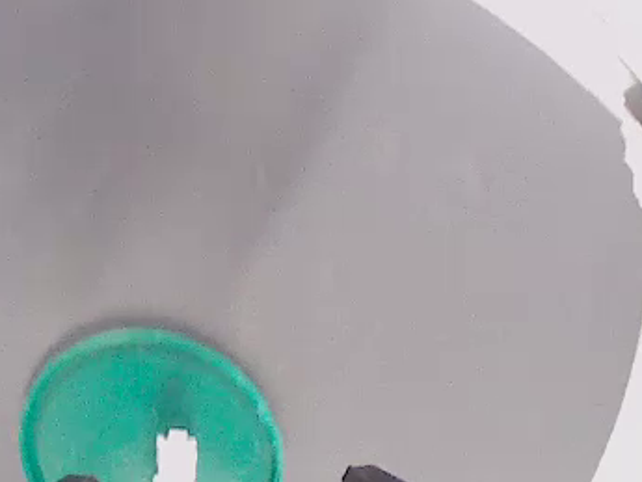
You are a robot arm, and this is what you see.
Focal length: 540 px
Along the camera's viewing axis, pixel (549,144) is 21.8 centimetres out.
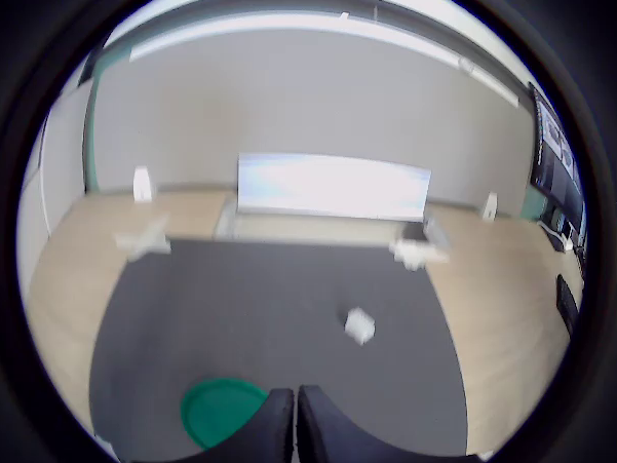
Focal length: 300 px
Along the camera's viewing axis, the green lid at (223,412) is 17.6 centimetres out.
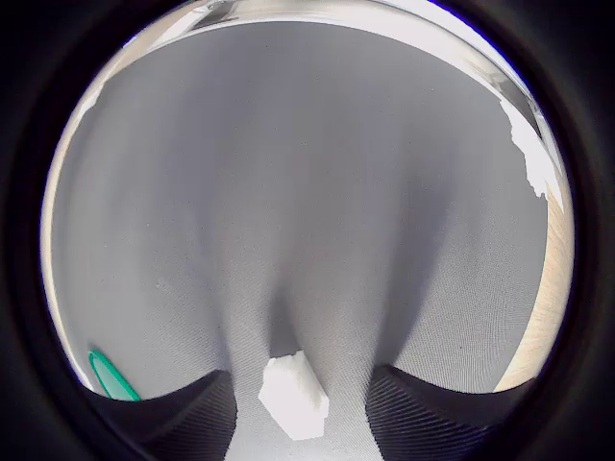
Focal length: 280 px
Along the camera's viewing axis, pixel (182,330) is 8.0 centimetres out.
